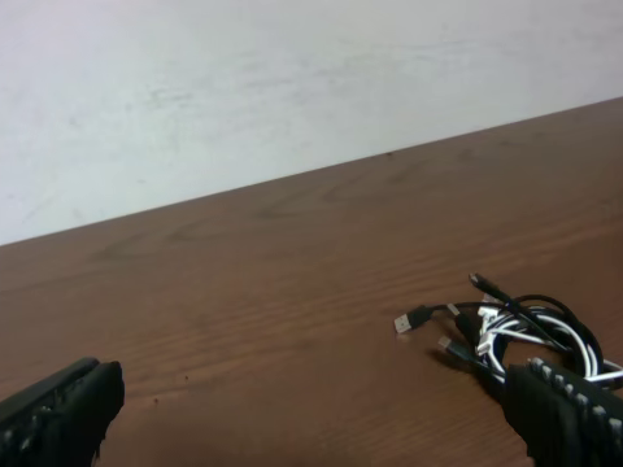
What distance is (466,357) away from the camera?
0.289 m

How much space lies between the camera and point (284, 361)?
1.080 feet

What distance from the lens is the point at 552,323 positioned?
30.2 centimetres

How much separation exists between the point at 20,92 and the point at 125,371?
1.181 feet

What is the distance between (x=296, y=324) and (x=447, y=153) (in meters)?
0.437

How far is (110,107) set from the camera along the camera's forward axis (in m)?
0.522

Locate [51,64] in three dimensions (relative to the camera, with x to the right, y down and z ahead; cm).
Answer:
(-29.8, -19.4, 48.1)

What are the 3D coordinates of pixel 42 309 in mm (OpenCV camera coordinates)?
(-267, 75, 417)

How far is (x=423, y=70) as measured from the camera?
2.154ft

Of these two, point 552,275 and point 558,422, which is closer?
point 558,422

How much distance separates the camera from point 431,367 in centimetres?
30.9

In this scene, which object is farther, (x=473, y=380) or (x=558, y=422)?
(x=473, y=380)

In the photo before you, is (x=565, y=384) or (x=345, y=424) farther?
(x=345, y=424)

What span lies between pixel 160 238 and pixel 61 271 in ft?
0.368

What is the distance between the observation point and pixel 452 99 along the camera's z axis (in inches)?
27.48

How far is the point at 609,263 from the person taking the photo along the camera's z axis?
0.393 m

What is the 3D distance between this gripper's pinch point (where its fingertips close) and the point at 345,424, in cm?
20.4

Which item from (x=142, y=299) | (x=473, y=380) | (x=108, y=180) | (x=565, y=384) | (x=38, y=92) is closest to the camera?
(x=565, y=384)

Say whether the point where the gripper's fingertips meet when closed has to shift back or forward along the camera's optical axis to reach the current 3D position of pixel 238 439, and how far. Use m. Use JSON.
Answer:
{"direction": "forward", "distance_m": 0.180}

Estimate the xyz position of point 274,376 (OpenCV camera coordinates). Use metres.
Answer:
(-0.028, 0.108, 0.317)

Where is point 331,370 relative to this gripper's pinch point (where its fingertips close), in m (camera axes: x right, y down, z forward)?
(0.015, 0.069, 0.222)

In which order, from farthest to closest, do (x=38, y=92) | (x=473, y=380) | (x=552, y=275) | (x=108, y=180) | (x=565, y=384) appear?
1. (x=108, y=180)
2. (x=38, y=92)
3. (x=552, y=275)
4. (x=473, y=380)
5. (x=565, y=384)

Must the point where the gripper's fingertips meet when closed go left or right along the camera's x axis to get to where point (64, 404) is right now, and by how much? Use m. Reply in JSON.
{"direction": "left", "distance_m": 0.046}

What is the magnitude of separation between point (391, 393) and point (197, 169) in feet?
1.386

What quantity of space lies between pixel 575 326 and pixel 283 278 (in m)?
0.252

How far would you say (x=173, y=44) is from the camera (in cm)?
51.8

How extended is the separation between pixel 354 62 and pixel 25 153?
448 millimetres
